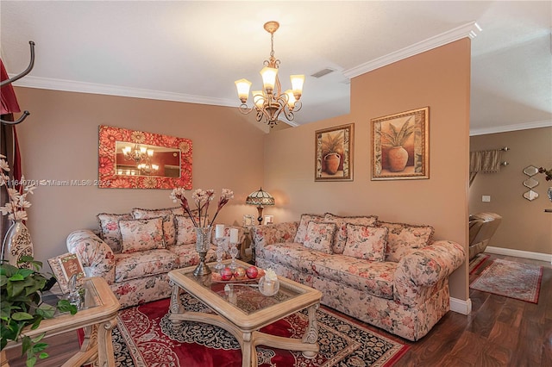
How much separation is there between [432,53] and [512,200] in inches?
172

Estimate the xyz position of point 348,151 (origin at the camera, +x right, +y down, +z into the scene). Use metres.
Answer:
(1.06, -0.48, 3.81)

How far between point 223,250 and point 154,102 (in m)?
2.61

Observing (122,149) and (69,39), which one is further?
(122,149)

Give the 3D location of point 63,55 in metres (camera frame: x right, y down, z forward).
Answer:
(-2.32, -1.40, 2.84)

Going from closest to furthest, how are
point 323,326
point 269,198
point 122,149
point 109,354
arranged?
point 109,354 < point 323,326 < point 122,149 < point 269,198

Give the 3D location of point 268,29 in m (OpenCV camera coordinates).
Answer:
(-0.07, -1.52, 2.57)

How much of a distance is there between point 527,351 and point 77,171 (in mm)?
5047

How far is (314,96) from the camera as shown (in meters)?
4.52

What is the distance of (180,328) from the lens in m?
2.31

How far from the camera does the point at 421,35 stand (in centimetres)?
283

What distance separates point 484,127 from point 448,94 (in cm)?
389

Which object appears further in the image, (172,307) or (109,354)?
(172,307)

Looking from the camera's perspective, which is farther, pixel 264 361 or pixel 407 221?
pixel 407 221

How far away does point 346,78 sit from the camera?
12.7 ft

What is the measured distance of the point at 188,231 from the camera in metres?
3.71

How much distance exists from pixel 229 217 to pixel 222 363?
3.04m

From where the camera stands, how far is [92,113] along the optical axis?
3.54 meters

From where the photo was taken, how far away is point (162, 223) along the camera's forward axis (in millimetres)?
3557

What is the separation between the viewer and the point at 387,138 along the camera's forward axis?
3338 mm

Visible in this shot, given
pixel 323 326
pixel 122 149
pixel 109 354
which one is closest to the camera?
pixel 109 354

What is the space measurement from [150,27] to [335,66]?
2.27 m

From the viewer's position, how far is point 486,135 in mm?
5824
